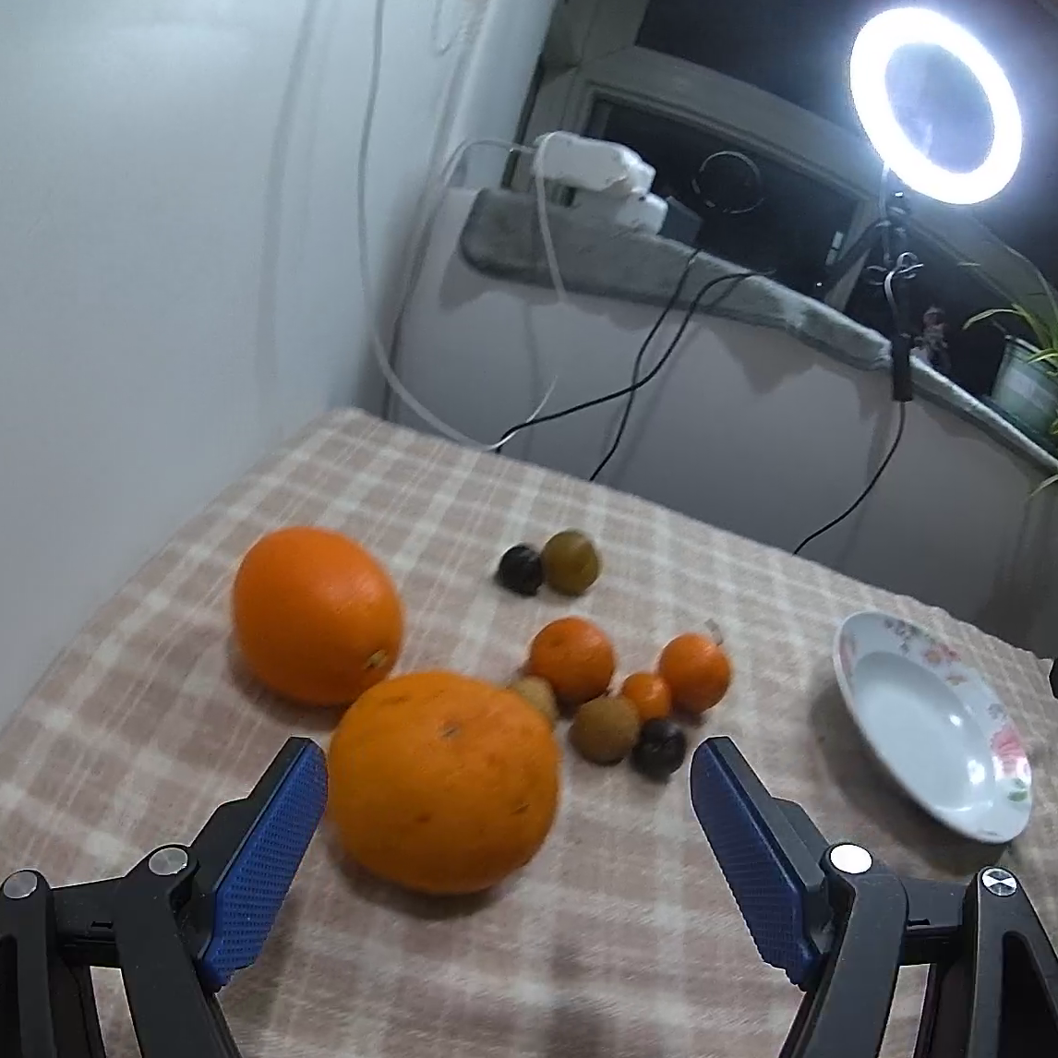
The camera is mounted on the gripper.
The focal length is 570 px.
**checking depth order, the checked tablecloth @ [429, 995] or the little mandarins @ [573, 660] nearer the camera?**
Closer: the checked tablecloth

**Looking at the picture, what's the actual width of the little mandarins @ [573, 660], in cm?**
I'd put it at 4.0 cm.

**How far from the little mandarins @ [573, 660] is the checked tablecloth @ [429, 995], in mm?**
Around 146 mm, point to point.

